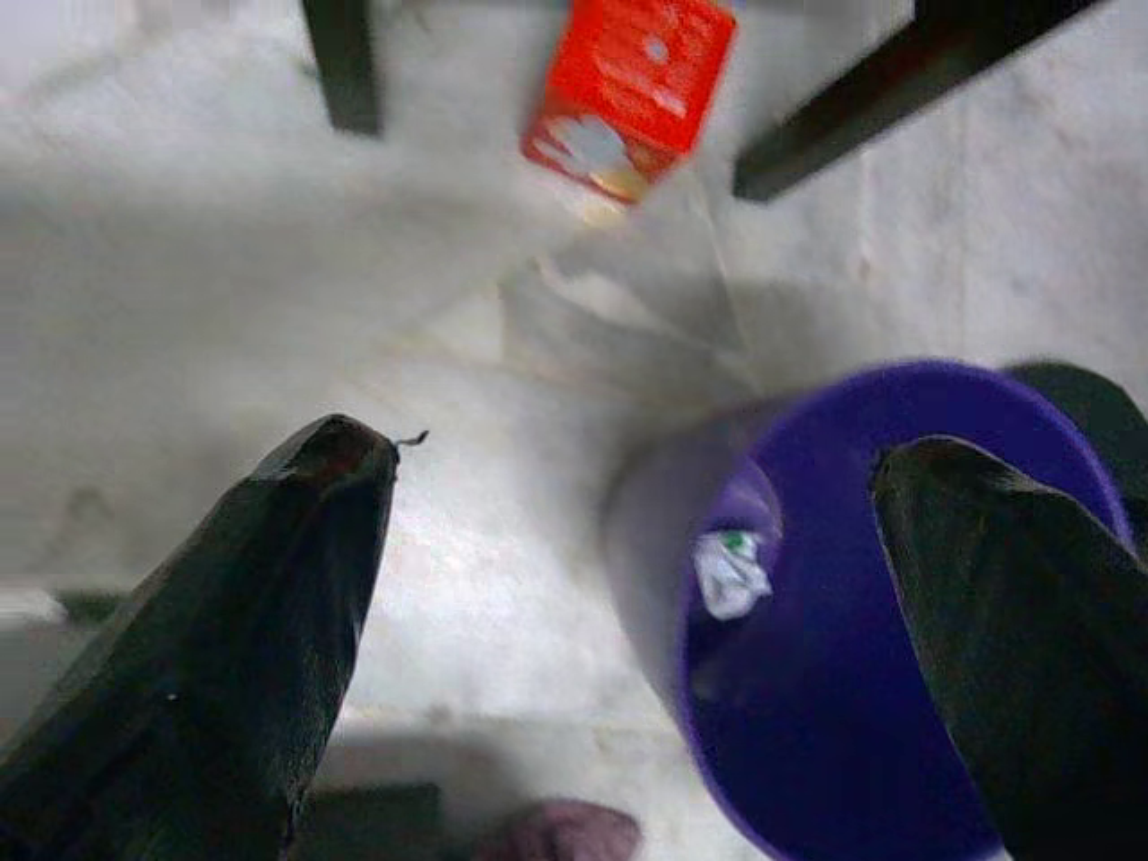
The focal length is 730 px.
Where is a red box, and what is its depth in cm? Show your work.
Position in the image: (626, 90)
Edge pixels: (551, 60), (705, 118)
Size in pixels = √((705 − 551)² + (118 − 60)²) = 165 px
Real size ≈ 11.5 cm
Distance from the camera = focal length × real size ÷ size in pixels = 730 × 11.5 ÷ 165 = 50.9 cm
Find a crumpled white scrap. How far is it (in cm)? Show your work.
Position in the image: (727, 571)
Edge pixels: (722, 531), (741, 616)
Size in pixels = √((741 − 722)² + (616 − 531)²) = 87 px
Real size ≈ 6.7 cm
Distance from the camera = focal length × real size ÷ size in pixels = 730 × 6.7 ÷ 87 = 56.2 cm
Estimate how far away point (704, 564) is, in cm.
56.7
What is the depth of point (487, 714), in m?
0.59
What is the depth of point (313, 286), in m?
0.57
